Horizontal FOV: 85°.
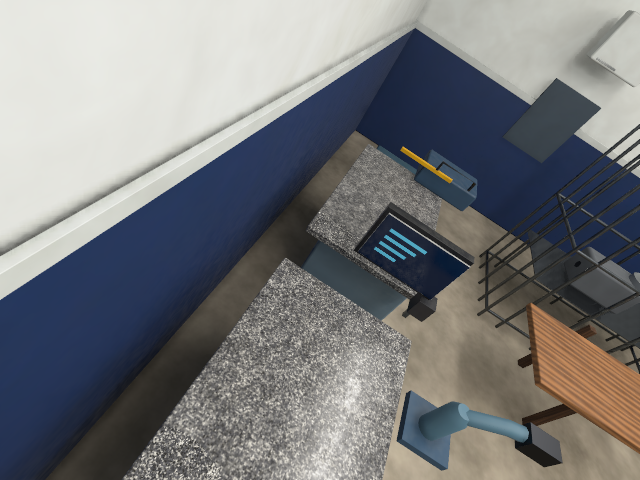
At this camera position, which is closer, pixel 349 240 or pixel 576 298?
pixel 349 240

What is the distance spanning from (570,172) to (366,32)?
3.630 m

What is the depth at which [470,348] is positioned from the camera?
10.512ft

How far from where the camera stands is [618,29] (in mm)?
3302

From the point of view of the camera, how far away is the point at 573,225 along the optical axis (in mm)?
4737

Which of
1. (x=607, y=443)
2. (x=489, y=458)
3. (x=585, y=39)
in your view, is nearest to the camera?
(x=489, y=458)

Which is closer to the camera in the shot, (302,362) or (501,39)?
(302,362)

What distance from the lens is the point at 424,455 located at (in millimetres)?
1389

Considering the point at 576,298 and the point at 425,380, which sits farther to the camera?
the point at 576,298

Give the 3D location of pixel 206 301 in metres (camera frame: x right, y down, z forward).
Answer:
(-0.775, 0.420, 2.389)

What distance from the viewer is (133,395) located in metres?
1.867

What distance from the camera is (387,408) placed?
1.484 metres

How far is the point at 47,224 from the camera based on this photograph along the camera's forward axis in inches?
27.00

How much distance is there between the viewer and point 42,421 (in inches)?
44.10

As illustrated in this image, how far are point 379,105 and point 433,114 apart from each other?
28.65 inches

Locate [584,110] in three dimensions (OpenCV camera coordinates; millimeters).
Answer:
(3002, -1470, 3970)

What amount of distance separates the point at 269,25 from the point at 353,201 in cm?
144.0

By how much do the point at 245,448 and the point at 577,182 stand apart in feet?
16.386

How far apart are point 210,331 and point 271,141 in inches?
52.88

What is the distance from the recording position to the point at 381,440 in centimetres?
138.4

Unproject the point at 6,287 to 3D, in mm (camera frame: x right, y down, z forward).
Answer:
(-555, 84, 620)

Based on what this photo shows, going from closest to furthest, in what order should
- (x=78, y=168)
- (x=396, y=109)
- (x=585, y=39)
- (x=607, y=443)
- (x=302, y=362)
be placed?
(x=78, y=168), (x=302, y=362), (x=607, y=443), (x=585, y=39), (x=396, y=109)

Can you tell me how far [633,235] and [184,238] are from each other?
18.368 feet
